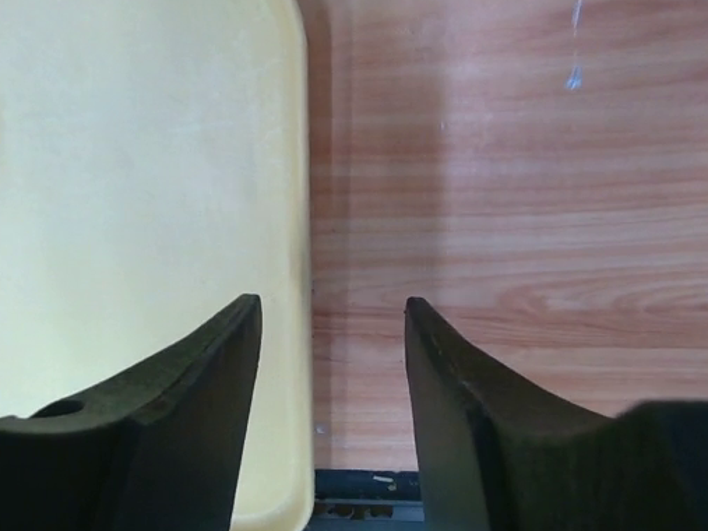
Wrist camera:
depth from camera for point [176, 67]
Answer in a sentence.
From where the picture was taken, point [176, 67] is about 0.150 m away.
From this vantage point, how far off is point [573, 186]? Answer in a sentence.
The depth of point [573, 186] is 0.164 m.
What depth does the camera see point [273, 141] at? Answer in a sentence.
The depth of point [273, 141] is 0.158 m.
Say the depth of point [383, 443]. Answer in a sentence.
From the lens, point [383, 443] is about 0.207 m away.
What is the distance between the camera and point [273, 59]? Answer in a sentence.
In camera coordinates, point [273, 59] has a depth of 0.149 m.
